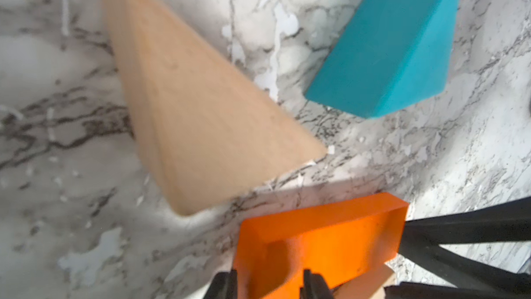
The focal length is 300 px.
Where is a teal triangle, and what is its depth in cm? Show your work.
Pixel: (385, 66)
Edges: (356, 10), (448, 67)
Span in the image = √((448 - 356)² + (67 - 10)²) = 108 px
Real span ≈ 3.5 cm
Distance = focal length × real span / span in the image = 300 × 3.5 / 108 = 9.7 cm
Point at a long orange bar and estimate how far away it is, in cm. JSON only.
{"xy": [339, 239], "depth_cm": 11.4}
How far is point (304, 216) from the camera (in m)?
0.11
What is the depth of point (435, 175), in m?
0.19
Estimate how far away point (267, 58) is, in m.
0.09
